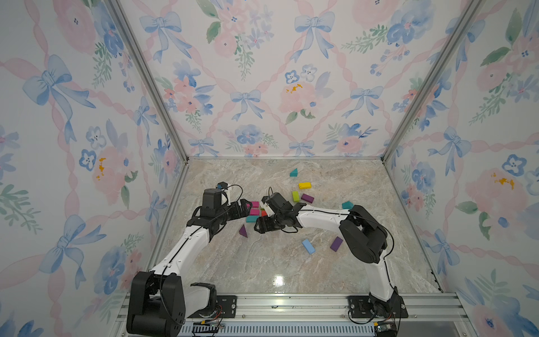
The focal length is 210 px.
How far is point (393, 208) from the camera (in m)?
1.03
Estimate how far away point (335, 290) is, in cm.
79.7
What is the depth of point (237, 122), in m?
1.09
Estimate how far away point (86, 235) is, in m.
0.60
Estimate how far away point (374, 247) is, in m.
0.53
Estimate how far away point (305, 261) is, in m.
0.86
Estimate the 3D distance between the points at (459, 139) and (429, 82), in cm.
28.6
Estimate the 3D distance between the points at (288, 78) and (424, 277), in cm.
98.9
